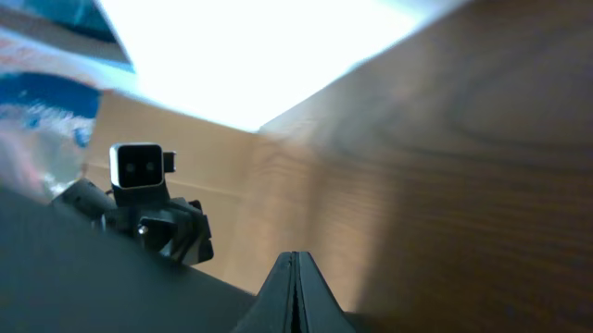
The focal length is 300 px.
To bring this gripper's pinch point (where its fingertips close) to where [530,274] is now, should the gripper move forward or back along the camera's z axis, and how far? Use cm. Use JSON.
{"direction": "forward", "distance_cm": 6.3}

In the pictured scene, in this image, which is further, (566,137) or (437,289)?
(437,289)

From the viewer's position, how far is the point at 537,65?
0.179 meters

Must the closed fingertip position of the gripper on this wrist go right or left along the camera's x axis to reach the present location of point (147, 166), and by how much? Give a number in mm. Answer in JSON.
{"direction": "left", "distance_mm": 142}

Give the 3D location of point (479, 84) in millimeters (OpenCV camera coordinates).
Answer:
(134, -58, 215)

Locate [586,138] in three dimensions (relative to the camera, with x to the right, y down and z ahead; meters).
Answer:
(0.145, -0.013, 0.148)

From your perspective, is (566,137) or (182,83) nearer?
(566,137)

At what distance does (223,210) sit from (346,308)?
71.4 cm

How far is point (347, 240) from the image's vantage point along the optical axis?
0.331 metres

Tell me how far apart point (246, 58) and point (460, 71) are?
335 mm

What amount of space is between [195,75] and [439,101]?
525 millimetres

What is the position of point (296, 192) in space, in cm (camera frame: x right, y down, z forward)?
(0.5, 4.8, 51.8)

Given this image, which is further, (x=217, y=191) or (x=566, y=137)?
(x=217, y=191)

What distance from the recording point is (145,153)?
289mm

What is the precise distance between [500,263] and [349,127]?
0.816ft

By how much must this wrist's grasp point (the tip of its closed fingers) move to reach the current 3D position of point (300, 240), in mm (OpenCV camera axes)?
(10, 79, 356)

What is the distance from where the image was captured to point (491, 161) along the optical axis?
193 millimetres

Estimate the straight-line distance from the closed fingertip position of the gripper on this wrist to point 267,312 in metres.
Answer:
0.032

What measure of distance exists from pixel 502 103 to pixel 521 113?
0.052 ft

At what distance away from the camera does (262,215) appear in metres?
0.682

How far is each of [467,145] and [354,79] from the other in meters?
0.227

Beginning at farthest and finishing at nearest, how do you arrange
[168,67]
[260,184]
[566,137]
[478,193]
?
[260,184] > [168,67] > [478,193] > [566,137]

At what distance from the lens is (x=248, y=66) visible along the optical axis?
1.670 feet

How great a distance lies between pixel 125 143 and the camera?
27.8 centimetres

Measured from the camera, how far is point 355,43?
34.9cm

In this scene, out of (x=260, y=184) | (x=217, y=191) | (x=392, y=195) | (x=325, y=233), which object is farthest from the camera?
(x=217, y=191)

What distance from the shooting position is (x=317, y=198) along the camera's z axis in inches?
17.10
